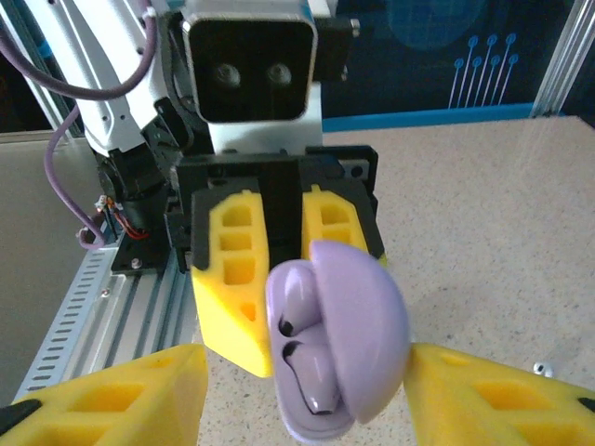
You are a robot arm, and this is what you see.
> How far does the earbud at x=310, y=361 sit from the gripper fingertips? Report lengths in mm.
4
